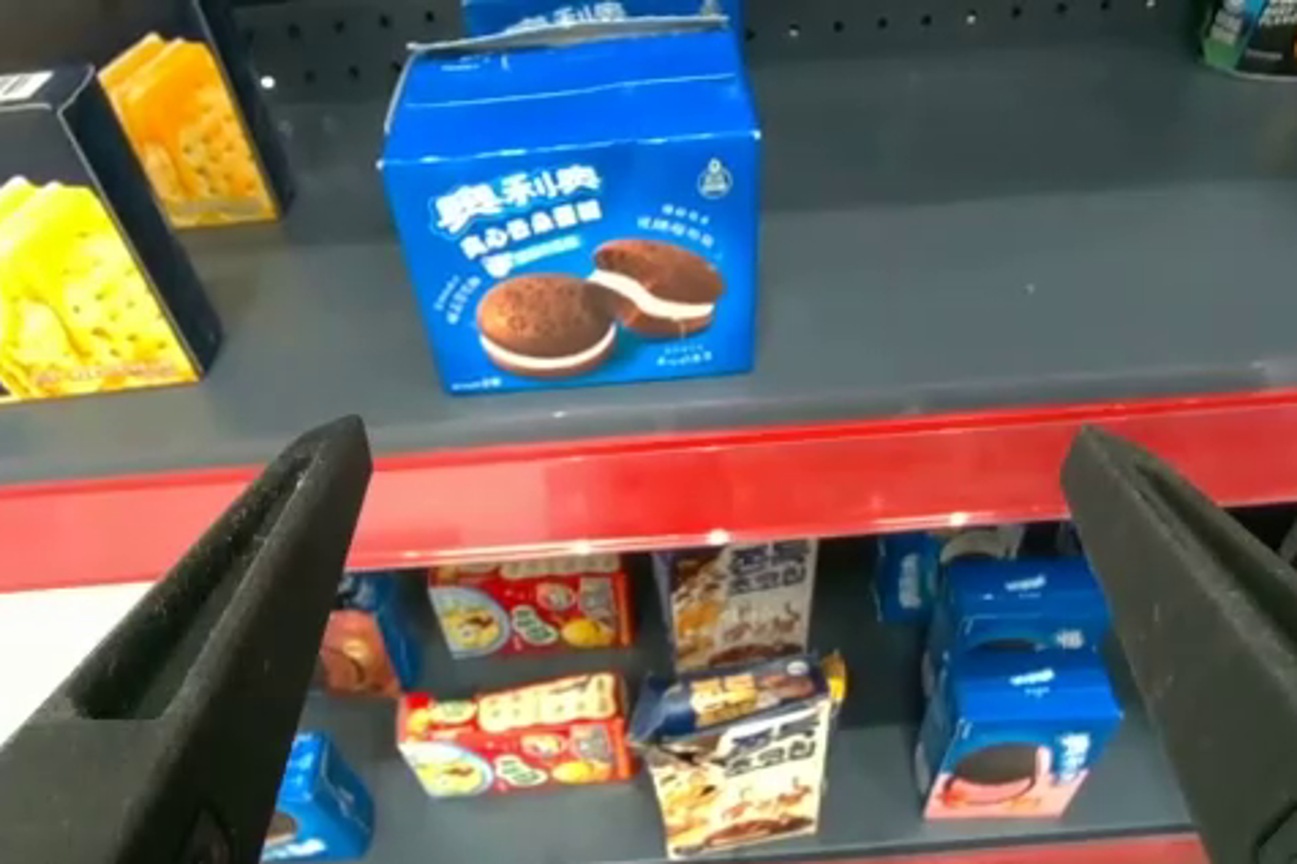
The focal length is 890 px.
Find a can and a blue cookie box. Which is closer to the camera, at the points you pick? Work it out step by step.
Can: at (1254, 53), depth ~ 42.7 cm
Blue cookie box: at (576, 145), depth ~ 23.7 cm
Comparison: 23.7 < 42.7
Closer: blue cookie box
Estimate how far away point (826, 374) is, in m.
0.291
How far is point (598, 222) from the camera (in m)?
0.253
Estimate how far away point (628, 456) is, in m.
0.282
